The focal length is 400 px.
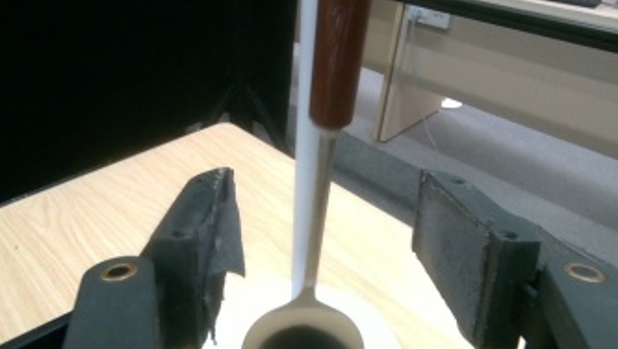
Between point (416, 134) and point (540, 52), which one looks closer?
point (540, 52)

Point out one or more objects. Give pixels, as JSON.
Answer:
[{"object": "spoon", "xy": [342, 32]}, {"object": "stand pole", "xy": [307, 134]}]

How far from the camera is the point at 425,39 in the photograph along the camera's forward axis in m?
1.712

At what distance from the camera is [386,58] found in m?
1.863

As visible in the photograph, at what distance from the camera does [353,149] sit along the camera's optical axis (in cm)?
202.1

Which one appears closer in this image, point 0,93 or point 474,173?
point 0,93

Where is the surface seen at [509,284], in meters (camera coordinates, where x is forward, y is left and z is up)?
(0.074, -0.036, -0.020)

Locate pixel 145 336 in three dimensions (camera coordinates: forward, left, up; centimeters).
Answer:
(5.2, 2.2, -2.1)

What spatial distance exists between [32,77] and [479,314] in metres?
1.349

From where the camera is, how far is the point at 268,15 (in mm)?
1507

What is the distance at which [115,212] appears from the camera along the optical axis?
21.36 inches

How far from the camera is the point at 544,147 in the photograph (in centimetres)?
216.6

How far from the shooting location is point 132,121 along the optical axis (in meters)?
1.429

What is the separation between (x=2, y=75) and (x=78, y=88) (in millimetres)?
207

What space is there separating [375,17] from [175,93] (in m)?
0.941

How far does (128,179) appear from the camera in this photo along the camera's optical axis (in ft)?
1.978

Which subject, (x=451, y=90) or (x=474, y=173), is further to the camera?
(x=474, y=173)

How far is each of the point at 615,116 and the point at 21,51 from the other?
1843mm
